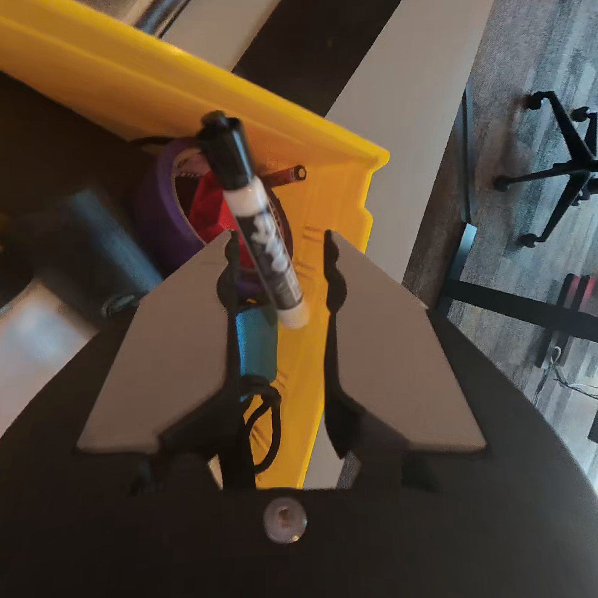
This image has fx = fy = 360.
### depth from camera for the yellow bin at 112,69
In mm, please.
137 millimetres

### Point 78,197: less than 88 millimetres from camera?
no

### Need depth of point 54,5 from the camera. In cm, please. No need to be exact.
10 centimetres

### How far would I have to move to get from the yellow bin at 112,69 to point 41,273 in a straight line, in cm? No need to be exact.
9 centimetres

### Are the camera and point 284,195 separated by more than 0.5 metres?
no

